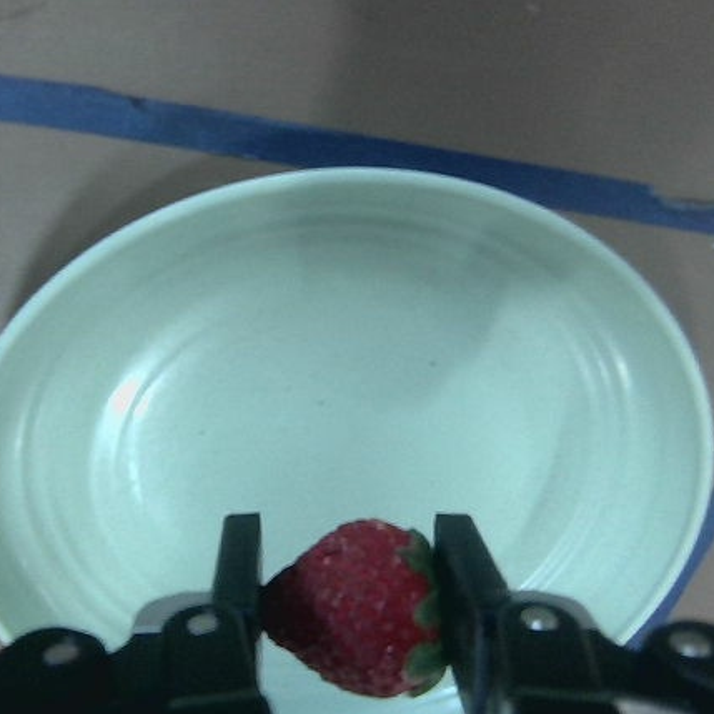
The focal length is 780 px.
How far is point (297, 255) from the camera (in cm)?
17.7
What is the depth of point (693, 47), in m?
0.173
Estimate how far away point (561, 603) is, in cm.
11.6
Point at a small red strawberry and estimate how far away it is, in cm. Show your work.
Pixel: (353, 608)
Endpoints: (339, 526), (358, 693)
Size in the image = sqrt((358 - 339)^2 + (693 - 526)^2) = 168 px
Real size ≈ 2.9 cm
Depth = focal length * real size / size in the image = 780 * 2.9 / 168 = 13.5 cm
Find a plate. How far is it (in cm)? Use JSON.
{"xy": [327, 347], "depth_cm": 19.6}
